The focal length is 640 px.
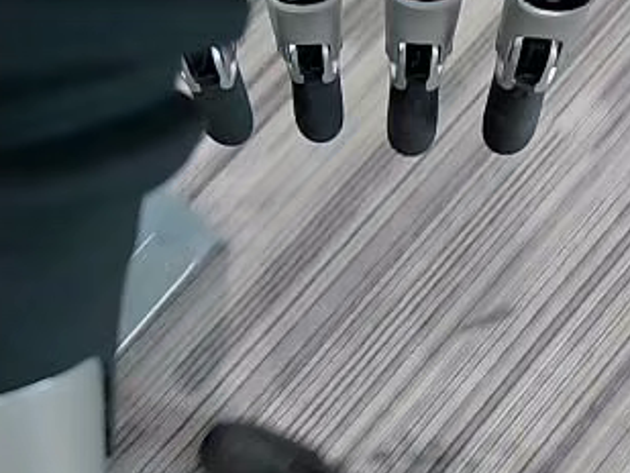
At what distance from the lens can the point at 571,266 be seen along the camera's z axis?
0.560 metres

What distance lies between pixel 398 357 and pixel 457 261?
0.335ft

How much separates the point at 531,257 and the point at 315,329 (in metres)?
0.204

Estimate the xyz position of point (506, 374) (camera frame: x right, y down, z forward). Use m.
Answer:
(0.166, 0.119, 0.539)

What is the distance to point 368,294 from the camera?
0.569 metres

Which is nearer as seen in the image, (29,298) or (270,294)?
(29,298)

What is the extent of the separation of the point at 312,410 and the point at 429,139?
381 mm

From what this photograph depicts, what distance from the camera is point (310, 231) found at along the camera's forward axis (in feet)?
1.939

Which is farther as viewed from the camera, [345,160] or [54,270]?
[345,160]

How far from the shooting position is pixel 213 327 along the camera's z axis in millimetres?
572

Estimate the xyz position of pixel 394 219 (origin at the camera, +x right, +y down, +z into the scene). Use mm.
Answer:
(73, -16, 588)

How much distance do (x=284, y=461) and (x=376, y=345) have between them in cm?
12.5

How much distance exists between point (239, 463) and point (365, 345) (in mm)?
145

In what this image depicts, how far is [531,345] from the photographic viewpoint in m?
0.544

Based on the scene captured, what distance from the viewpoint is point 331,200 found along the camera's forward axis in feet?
1.964

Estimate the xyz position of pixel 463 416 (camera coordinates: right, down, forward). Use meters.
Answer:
(0.127, 0.155, 0.532)

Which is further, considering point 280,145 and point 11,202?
point 280,145

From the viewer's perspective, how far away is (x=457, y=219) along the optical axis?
0.582m

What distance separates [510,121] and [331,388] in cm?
40.6

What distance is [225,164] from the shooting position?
2.038ft

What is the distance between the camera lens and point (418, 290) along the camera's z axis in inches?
22.28
